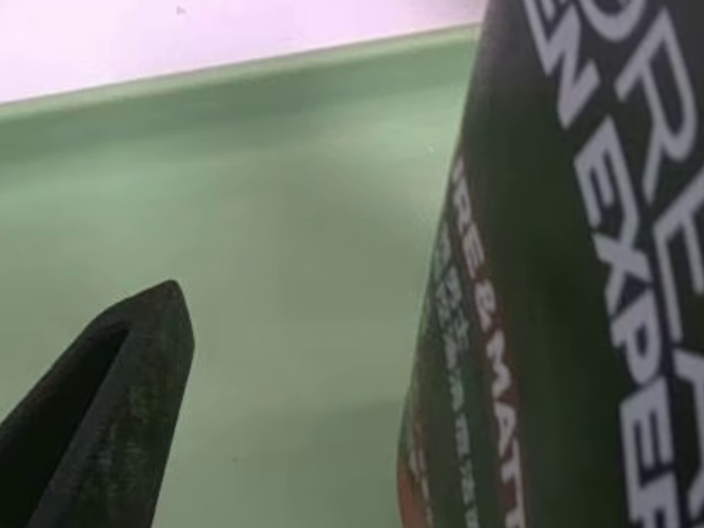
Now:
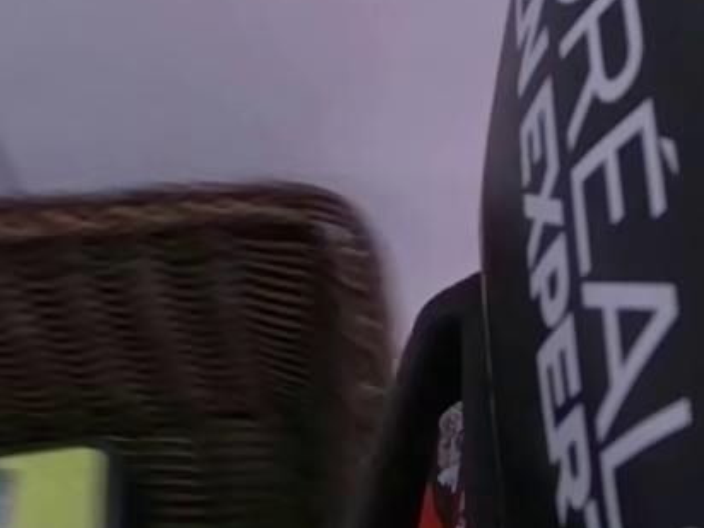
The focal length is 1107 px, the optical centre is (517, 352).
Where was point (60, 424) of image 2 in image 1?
out of view
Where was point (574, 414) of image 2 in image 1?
on the gripper
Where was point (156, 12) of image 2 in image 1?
out of view
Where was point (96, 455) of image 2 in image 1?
out of view
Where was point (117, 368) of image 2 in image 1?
out of view
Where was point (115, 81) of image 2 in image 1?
out of view
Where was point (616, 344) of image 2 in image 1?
on the gripper
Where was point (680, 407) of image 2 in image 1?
on the gripper
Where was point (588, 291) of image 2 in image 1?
on the gripper
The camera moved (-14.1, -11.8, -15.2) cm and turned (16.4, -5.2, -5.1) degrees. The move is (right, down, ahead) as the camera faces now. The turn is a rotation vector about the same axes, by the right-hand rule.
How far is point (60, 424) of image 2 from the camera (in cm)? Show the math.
Match in image 1: out of view, so can't triangulate
Depth ≈ 39.6 cm
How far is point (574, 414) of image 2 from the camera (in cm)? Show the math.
Match in image 1: it moves with the camera, so can't triangulate
Depth ≈ 8.1 cm
